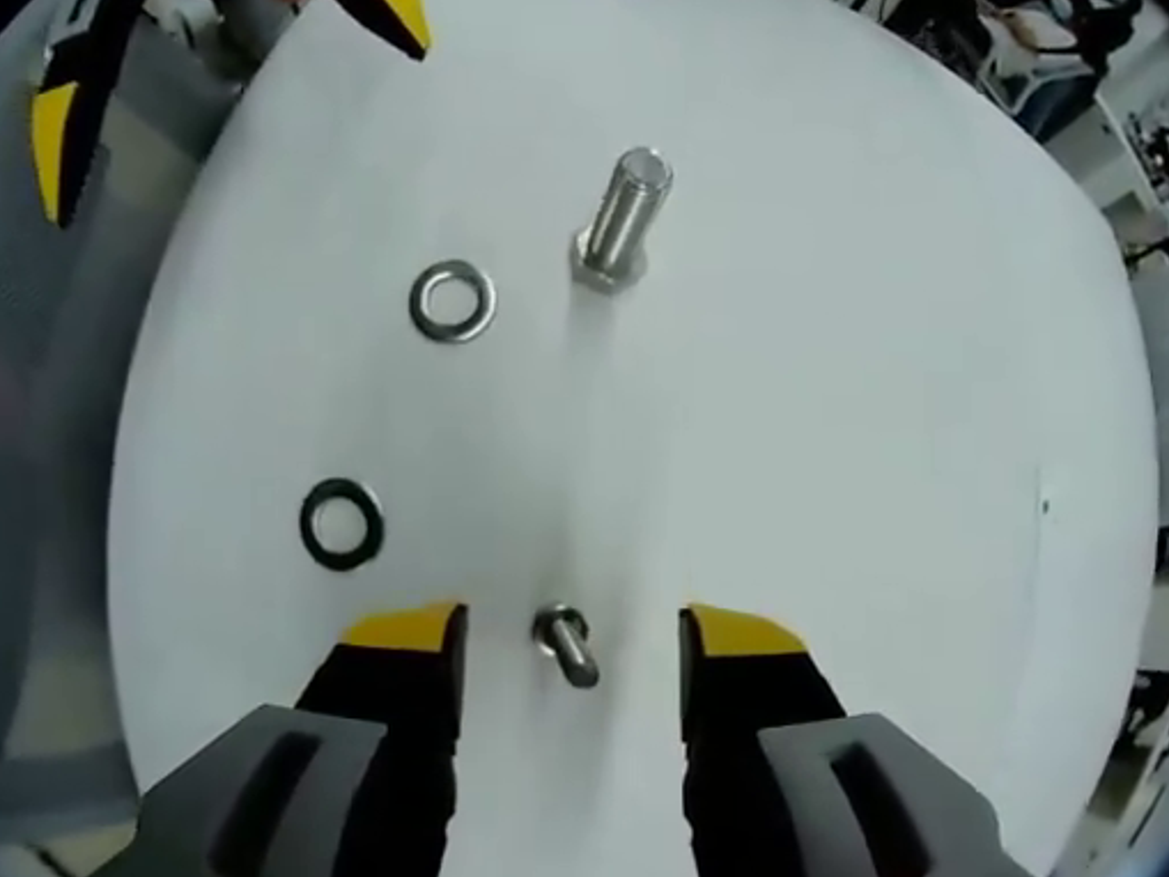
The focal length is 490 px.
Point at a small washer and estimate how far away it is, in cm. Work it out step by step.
Position in the image: (446, 272)
Endpoints: (409, 301), (494, 301)
Span in pixels = 494 - 409 = 85 px
Actual span ~ 3.5 cm
Depth = focal length * actual span / span in pixels = 490 * 3.5 / 85 = 20.2 cm
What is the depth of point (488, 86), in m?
0.22
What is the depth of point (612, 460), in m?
0.19
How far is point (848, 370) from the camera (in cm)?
20.9
